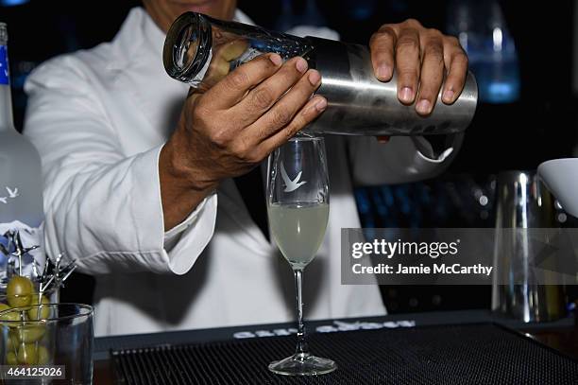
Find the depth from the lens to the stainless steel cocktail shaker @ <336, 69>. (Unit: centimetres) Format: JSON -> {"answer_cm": 119.1}
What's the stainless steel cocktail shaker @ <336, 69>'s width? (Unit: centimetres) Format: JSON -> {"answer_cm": 8.2}
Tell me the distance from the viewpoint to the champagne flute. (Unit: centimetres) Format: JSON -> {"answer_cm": 120.6}
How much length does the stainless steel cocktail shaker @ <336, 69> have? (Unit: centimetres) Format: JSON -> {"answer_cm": 28.5}
